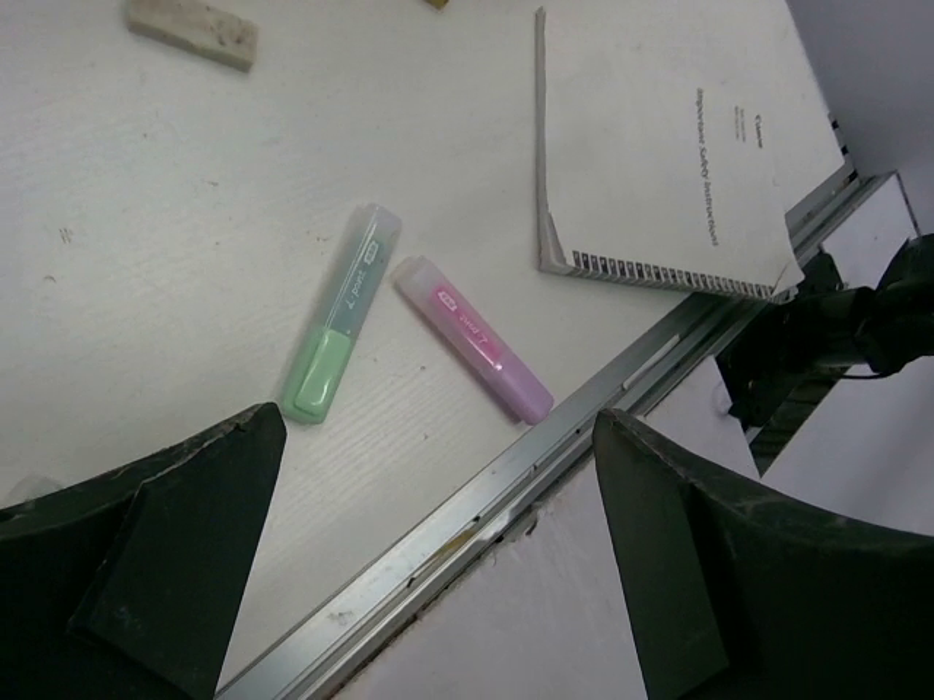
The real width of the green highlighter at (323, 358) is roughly twenty-two millimetres.
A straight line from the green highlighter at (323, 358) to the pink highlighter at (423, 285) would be seventy millimetres long.
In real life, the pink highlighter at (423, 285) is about one hundred nineteen millimetres long.
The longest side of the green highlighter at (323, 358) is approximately one hundred seventeen millimetres.
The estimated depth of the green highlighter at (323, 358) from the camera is two hundred seventy-three millimetres.
